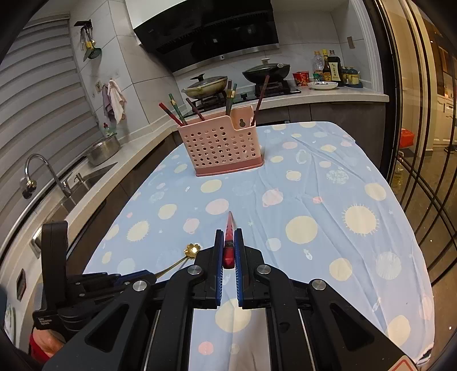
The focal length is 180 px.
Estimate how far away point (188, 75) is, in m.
1.24
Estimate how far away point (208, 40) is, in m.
0.93
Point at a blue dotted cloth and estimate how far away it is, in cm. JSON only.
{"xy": [319, 211], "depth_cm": 27.2}
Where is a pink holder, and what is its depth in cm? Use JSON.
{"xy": [218, 144], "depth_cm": 41.1}
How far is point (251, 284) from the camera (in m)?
0.07
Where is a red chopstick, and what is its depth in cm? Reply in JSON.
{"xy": [162, 106], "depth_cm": 34.6}
